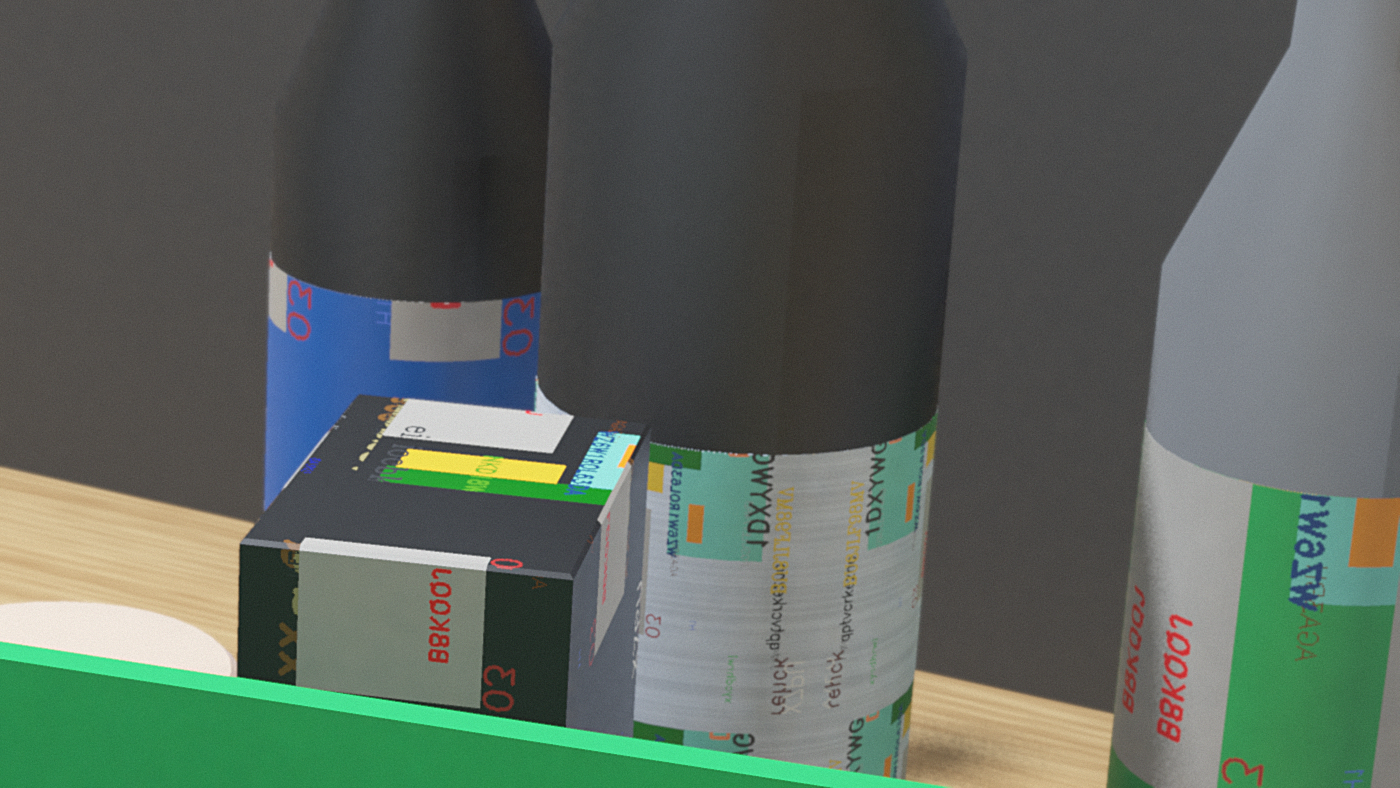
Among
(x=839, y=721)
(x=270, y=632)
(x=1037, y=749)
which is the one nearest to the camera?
(x=270, y=632)

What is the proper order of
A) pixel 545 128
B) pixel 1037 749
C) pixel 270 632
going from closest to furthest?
pixel 270 632, pixel 545 128, pixel 1037 749

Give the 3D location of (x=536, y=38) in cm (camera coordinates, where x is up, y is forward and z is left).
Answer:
(8.6, 80.7, 3.9)

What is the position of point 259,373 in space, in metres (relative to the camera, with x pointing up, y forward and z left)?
(0.006, 1.058, 0.139)

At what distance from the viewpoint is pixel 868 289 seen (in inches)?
27.12

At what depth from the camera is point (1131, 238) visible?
3.047 ft

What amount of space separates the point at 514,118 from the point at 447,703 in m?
0.24

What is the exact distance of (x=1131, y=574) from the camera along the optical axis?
750 millimetres

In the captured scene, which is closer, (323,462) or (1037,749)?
(323,462)

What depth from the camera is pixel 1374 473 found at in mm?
703

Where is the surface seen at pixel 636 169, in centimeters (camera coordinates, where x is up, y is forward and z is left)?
(4.6, 68.1, 1.3)

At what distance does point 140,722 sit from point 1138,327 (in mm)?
464

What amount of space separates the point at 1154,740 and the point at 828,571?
9.1 centimetres

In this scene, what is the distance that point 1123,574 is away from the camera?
95.6cm

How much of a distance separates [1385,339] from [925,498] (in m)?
0.10

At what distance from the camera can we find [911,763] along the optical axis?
928 mm

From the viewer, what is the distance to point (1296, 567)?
71.1 cm

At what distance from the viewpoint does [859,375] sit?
27.33 inches

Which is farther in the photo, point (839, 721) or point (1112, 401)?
point (1112, 401)

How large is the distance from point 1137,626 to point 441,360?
180 mm

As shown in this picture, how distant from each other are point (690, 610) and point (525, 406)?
13.0cm

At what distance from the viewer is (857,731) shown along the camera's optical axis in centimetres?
72.4

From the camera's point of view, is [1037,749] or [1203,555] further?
[1037,749]
